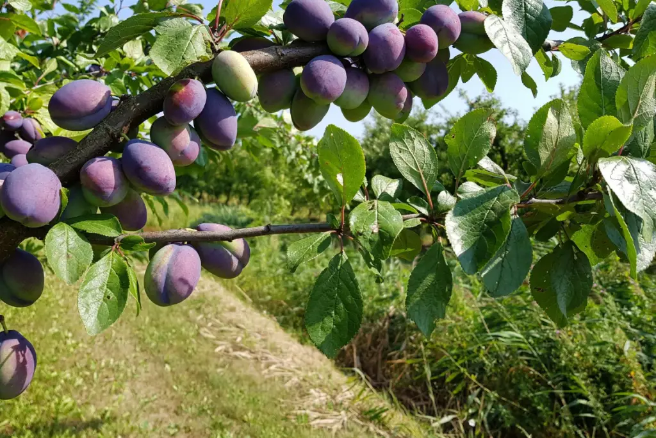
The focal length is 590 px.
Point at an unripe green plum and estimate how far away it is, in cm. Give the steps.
Location: (234, 76)
Opposite edges: (219, 53), (250, 99)
Apparent size = √((250 - 219)² + (99 - 53)²) = 55 px
True size ≈ 3.6 cm
Depth = focal length × true size / apparent size = 590 × 3.6 / 55 = 38.6 cm
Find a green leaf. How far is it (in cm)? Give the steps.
Location: (334, 306)
Opposite edges: (327, 355), (342, 252)
Apparent size = √((342 - 327)² + (355 - 252)²) = 104 px
True size ≈ 7.0 cm
Depth = focal length × true size / apparent size = 590 × 7.0 / 104 = 39.7 cm
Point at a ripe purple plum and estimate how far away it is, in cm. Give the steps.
Location: (217, 121)
Opposite edges: (214, 88), (220, 149)
Apparent size = √((220 - 214)² + (149 - 88)²) = 61 px
True size ≈ 4.4 cm
Depth = focal length × true size / apparent size = 590 × 4.4 / 61 = 42.6 cm
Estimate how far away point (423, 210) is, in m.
0.42
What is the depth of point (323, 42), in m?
0.43
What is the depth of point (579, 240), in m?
0.45
